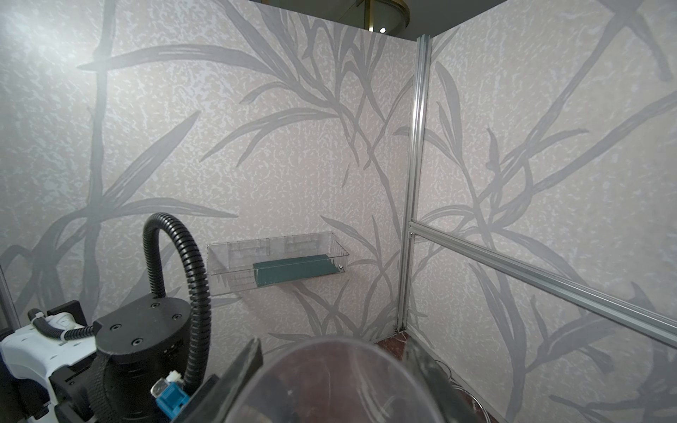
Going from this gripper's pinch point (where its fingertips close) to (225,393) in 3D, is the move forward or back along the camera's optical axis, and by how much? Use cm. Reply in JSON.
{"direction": "back", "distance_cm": 2.7}

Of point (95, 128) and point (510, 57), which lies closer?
point (95, 128)

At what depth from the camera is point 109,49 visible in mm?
463

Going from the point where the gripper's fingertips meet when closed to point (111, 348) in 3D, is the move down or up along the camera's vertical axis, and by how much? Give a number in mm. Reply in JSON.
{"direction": "down", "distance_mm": 33}

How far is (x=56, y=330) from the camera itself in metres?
0.282

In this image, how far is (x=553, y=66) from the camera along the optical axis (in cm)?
47.7

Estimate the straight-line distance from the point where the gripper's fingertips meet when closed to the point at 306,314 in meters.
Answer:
0.745

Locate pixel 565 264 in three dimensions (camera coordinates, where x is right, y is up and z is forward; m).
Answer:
(0.488, -0.099, 0.492)

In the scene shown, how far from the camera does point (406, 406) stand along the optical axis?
82 mm

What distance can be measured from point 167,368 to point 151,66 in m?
0.567

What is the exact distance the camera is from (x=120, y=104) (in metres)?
0.486

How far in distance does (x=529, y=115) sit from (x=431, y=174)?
288 mm

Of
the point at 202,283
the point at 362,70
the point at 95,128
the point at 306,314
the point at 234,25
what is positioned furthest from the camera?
the point at 306,314

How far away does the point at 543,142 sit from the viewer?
505mm

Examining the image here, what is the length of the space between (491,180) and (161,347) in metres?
0.710

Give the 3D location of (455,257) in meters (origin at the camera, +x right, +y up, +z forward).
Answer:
(0.383, -0.126, 0.726)

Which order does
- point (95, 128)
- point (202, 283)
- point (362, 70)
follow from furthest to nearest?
1. point (362, 70)
2. point (95, 128)
3. point (202, 283)

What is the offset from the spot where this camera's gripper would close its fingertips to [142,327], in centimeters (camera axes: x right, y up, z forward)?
(-13.6, -2.8, 8.1)

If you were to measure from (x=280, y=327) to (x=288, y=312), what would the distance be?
0.050 metres

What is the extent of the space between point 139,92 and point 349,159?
518 millimetres

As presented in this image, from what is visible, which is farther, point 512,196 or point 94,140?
point 512,196

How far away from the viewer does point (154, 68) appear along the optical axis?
49.5 cm

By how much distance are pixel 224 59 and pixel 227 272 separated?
492 millimetres

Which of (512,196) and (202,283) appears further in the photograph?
(512,196)

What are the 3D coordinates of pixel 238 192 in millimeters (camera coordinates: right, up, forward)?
(-236, 49, 618)

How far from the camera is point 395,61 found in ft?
2.359

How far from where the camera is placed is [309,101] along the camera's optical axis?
64.1 cm
